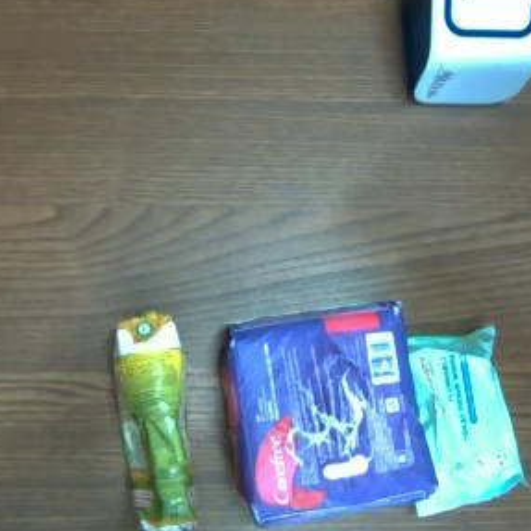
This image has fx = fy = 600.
Operator: In a left-right mirrored copy of the photo, which side of the purple packet near (330, 441) is the teal packet near (465, 417) on, right or left?
Robot: left
Operator: To hold on to the teal packet near (465, 417) with a single half-width crop, which side should I cut away, left or right?
Robot: left
